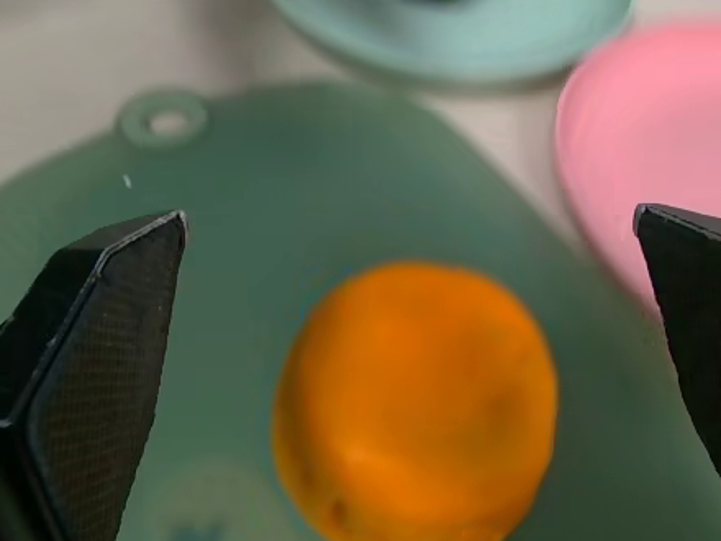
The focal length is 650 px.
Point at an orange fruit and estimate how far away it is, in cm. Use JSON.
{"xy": [417, 459], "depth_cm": 13.6}
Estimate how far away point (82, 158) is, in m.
0.255
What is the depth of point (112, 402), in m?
0.072
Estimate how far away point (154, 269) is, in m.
0.088
